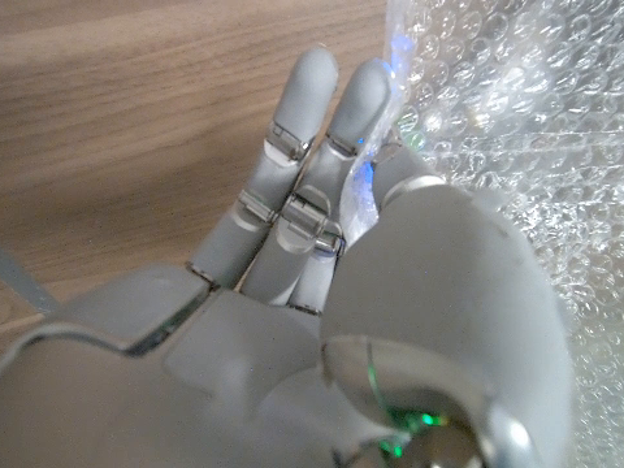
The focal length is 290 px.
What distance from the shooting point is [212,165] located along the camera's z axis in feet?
0.739

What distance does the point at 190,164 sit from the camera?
22.1cm

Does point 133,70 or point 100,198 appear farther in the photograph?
point 100,198

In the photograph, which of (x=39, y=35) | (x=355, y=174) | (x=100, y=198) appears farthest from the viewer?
(x=100, y=198)

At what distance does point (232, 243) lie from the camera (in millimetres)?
102

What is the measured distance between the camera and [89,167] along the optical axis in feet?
0.678

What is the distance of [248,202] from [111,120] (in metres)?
0.150

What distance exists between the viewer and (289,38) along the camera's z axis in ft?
0.634

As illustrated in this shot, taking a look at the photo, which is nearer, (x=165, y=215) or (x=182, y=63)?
(x=182, y=63)

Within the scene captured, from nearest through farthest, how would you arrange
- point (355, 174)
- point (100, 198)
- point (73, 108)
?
point (355, 174) < point (73, 108) < point (100, 198)

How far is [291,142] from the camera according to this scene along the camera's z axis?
102mm

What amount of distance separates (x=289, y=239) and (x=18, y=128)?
0.200 metres

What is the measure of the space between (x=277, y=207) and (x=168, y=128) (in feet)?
0.460

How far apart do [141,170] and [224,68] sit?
0.297ft

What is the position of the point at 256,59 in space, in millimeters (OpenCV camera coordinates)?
(-36, -106, 195)

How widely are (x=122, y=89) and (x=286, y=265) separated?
16.5 cm

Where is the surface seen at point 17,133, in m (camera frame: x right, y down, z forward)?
(-0.182, -0.057, 0.188)

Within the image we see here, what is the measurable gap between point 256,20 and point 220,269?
0.519 feet

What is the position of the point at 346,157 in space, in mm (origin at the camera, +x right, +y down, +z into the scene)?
(13, -25, 106)

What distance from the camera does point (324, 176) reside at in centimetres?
10.7

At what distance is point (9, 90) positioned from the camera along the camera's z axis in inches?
6.94

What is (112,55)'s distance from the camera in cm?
17.8

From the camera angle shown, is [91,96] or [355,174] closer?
[355,174]
